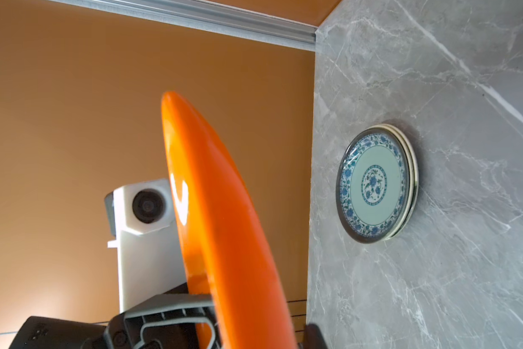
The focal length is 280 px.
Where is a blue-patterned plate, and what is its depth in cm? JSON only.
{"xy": [372, 171], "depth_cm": 41.4}
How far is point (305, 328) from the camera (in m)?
0.089
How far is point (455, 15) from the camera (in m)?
0.309
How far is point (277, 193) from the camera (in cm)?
70.4
